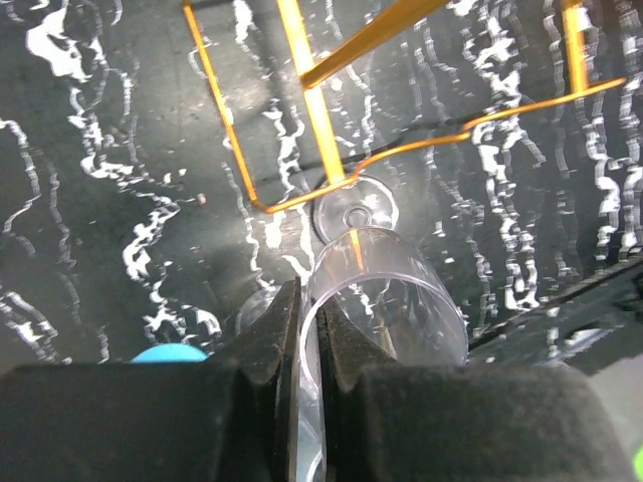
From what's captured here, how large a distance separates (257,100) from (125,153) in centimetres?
10.3

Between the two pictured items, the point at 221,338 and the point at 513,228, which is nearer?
the point at 221,338

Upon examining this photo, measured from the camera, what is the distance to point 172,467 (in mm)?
29

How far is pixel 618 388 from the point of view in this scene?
0.513 meters

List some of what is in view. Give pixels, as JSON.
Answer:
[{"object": "clear stemmed wine glass", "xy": [394, 290]}]

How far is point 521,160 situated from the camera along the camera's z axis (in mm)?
386

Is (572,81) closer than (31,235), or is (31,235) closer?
(31,235)

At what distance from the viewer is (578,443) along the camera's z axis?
0.098 feet

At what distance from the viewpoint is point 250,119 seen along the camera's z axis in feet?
0.980

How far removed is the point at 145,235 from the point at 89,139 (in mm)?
76

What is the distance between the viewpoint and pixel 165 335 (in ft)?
1.029

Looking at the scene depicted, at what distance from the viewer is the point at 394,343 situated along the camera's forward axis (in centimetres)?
14.4

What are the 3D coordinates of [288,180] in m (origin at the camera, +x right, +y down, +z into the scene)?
(-0.020, -0.051, 0.318)

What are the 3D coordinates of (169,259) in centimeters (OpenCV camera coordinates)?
(-11.1, 1.2, 30.2)

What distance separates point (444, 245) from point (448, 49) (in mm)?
175

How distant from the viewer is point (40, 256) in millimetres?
274

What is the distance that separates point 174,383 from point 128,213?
28.4cm

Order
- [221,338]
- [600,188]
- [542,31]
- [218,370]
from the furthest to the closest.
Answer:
[600,188]
[542,31]
[221,338]
[218,370]
